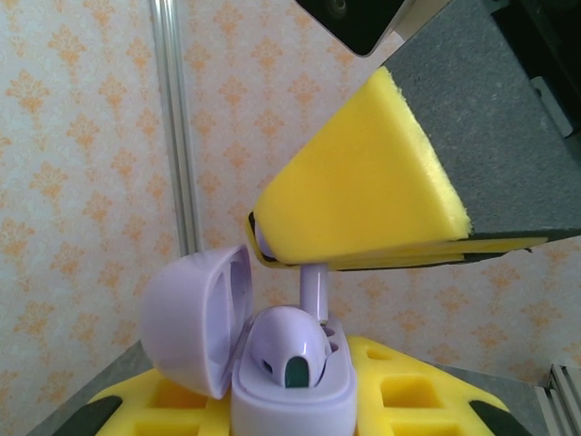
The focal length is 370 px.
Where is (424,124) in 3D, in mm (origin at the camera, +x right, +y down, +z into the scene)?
(24, -17, 66)

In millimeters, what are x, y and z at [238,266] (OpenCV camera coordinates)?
(-11, 11, 81)

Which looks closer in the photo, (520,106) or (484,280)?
(520,106)

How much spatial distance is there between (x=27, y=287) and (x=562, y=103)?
62.1 centimetres

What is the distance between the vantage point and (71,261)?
1.877 feet

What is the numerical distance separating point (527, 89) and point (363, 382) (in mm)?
64

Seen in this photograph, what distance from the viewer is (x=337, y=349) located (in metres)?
0.067

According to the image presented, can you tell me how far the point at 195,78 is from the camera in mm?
714

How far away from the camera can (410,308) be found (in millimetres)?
706

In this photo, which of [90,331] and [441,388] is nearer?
[441,388]

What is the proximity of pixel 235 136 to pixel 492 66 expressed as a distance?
680 mm

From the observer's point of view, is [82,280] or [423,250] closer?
[423,250]

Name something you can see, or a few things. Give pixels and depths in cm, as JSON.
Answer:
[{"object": "charging case", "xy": [290, 389], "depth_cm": 5.3}, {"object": "earbud", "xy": [314, 291], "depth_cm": 8.0}]

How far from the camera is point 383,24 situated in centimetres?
12.9

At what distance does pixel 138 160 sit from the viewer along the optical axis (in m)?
0.682

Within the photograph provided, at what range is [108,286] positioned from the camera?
648mm

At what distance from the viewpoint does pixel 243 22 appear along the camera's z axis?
650 mm
